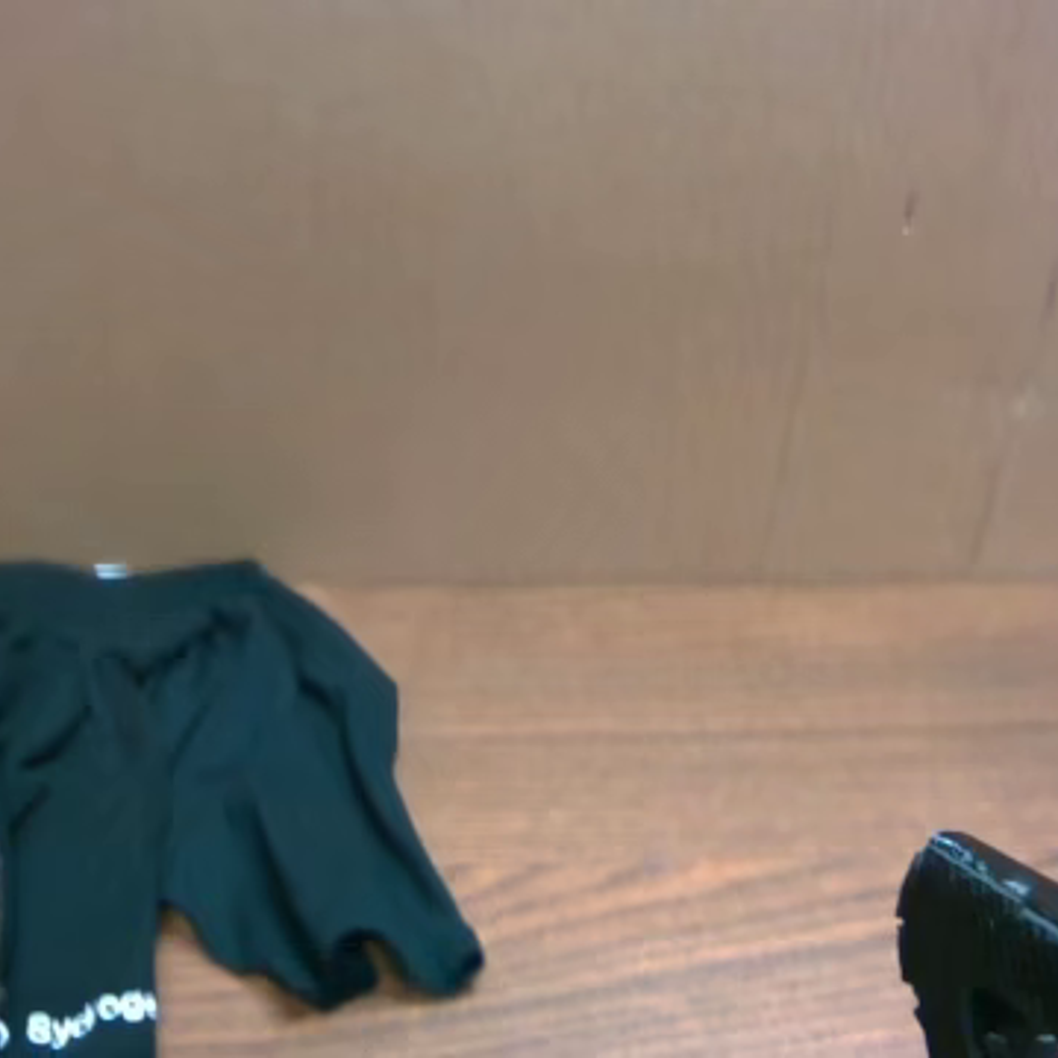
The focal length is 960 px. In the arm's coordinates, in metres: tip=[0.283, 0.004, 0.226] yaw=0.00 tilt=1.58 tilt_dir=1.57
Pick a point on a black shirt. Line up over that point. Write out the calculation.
Black shirt: at (145, 715)
Spot straight below the gripper: below the image
Error right in the image ~ -0.147 m
Error up in the image ~ 0.308 m
Image right, in the arm's axes = (cos(yaw), sin(yaw)) = (cos(0.00), sin(0.00)) = (1.000, 0.000)
Image up, in the arm's axes = (-sin(yaw), cos(yaw)) = (0.000, 1.000)
Move = error right * image right + error up * image up = -0.147 * (1.000, 0.000) + 0.308 * (0.000, 1.000) = (-0.147, 0.308) m
New position = tip + move = (0.283, 0.004) + (-0.147, 0.308) = (0.136, 0.312) m
Distance to move = sqrt((-0.147)**2 + 0.308**2) = 0.341 m
Lined up already (within 0.02 m)? 0.341 >= 0.02, so no
